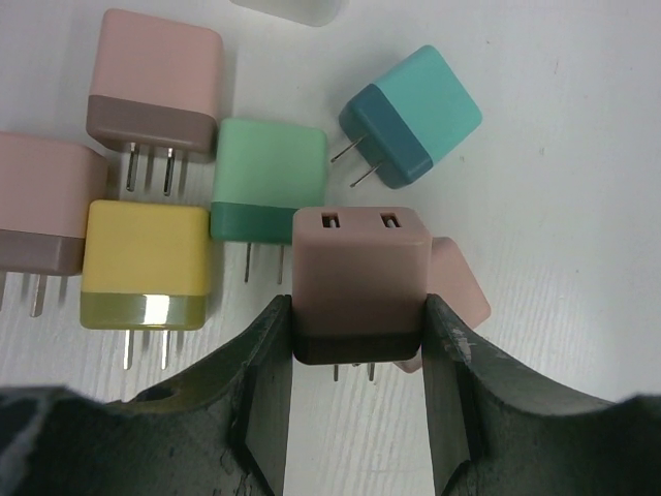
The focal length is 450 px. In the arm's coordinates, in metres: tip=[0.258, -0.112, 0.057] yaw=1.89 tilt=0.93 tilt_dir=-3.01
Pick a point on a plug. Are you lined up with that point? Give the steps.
Plug: at (26, 181)
Where the gripper would land if lowered straight down: (360, 305)
Error right in the picture ≈ -0.108 m
Error up in the picture ≈ 0.041 m
Picture right, in the arm's axes = (cos(yaw), sin(yaw)) = (cos(1.89), sin(1.89)) = (-0.314, 0.949)
Picture up, in the arm's axes = (-sin(yaw), cos(yaw)) = (-0.949, -0.314)
Move = error right × picture right + error up × picture up = -0.108 × (-0.314, 0.949) + 0.041 × (-0.949, -0.314) = (-0.005, -0.115) m
Target = tip + move = (0.258, -0.112) + (-0.005, -0.115) = (0.253, -0.227) m
Distance to move = √((-0.005)² + (-0.115)²) = 0.115 m
Lined up (within 0.02 m)? 0.115 ≥ 0.02, so no
